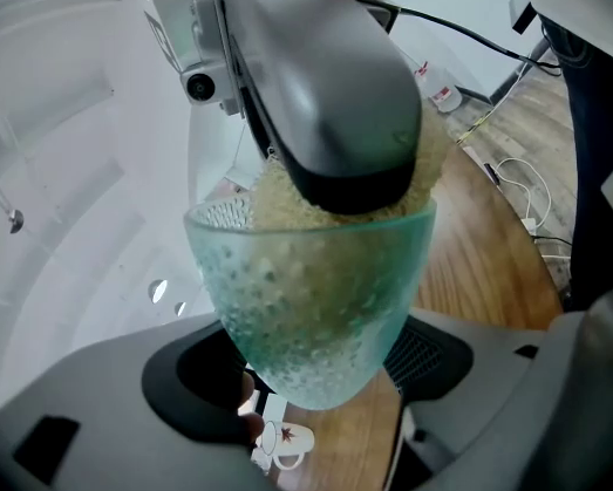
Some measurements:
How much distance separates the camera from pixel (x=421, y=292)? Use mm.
The camera is 264 mm from pixel (x=421, y=292).

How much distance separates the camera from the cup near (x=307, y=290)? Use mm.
The camera is 58 mm from the cup near (x=307, y=290).

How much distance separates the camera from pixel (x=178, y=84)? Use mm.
The camera is 1032 mm from pixel (x=178, y=84).

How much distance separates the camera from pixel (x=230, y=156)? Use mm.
The camera is 3617 mm from pixel (x=230, y=156).

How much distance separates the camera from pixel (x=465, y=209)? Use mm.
The camera is 231 mm from pixel (x=465, y=209).

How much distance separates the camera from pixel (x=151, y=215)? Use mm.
The camera is 2749 mm from pixel (x=151, y=215).

